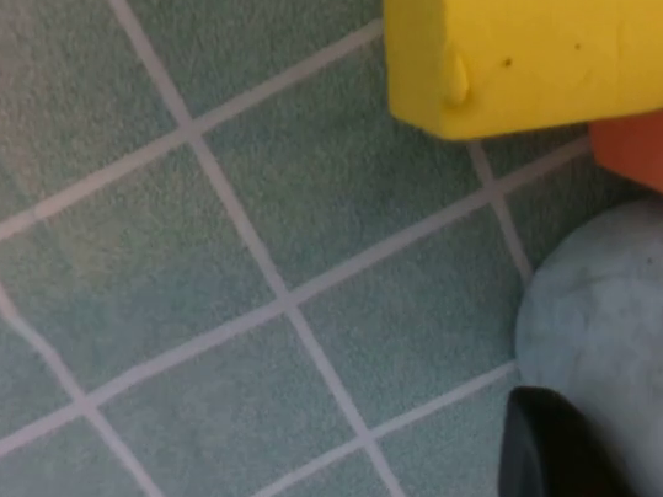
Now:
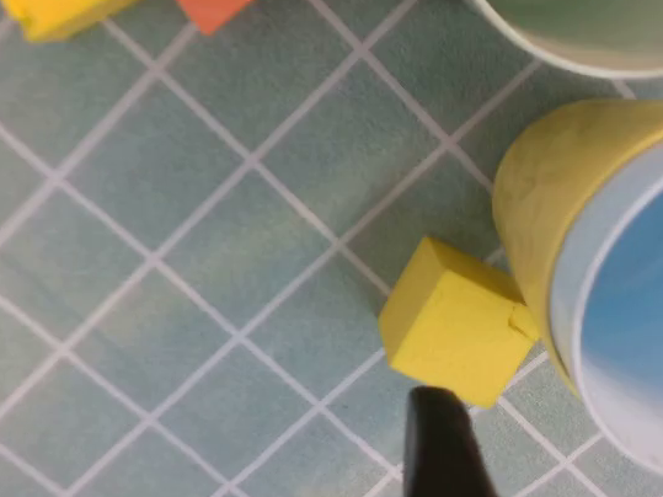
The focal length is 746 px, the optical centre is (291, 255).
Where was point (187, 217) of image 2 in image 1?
[437, 394]
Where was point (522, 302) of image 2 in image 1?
out of view
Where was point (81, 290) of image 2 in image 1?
[244, 459]
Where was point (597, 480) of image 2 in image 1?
out of view
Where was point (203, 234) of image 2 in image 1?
[448, 421]
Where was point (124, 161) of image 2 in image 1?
[389, 300]
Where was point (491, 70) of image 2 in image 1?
out of view
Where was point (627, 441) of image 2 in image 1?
out of view
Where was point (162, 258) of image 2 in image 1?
[378, 441]
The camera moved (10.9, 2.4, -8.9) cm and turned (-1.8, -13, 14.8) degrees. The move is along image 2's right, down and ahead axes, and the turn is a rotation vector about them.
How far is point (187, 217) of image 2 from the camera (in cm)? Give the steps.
In image 1: (437, 394)
Lens distortion: small
Corrected for the turn = (437, 394) rotated by (1.8, 13, -14.8) degrees = (652, 312)
Disparity in x = 652 - 187 = 465 px
Pixels from centre = 652 - 291 = 361 px
Depth = (focal length * move right - pixels from centre * move ahead) / disparity = (746 * 10.9 - 361 * (-8.9)) / 465 = (8131.4 - (-3212.9)) / 465 = 11344.3 / 465 = 24.4 cm
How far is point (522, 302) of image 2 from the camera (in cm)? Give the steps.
In image 1: out of view, so can't triangulate
Depth: about 22.0 cm
